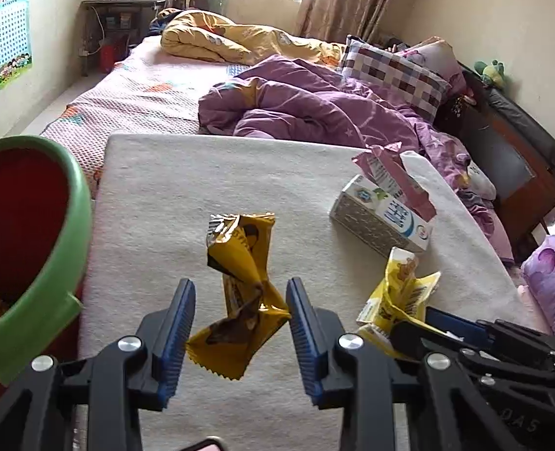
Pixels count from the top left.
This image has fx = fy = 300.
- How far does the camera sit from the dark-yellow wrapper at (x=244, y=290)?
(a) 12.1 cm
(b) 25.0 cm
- a
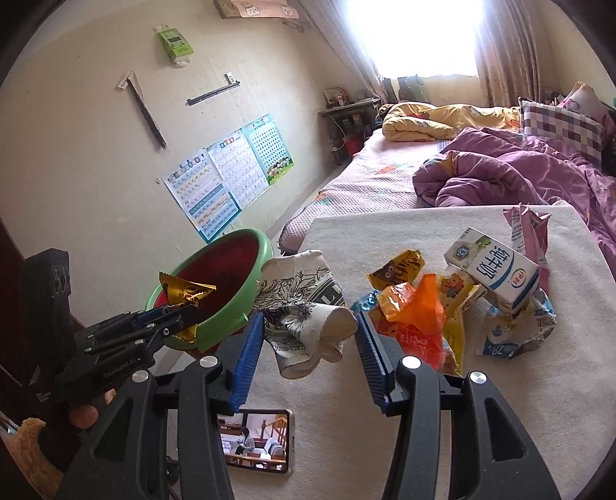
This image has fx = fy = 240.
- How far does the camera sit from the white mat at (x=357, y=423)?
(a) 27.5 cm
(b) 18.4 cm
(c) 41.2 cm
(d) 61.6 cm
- b
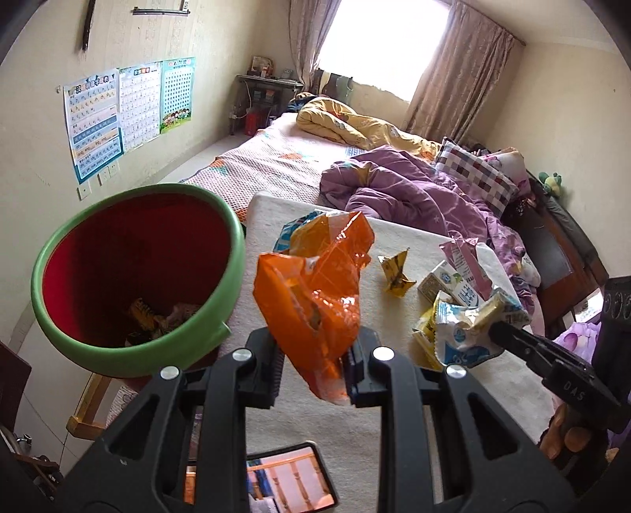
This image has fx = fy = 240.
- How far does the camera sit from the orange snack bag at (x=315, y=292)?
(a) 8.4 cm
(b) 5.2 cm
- a
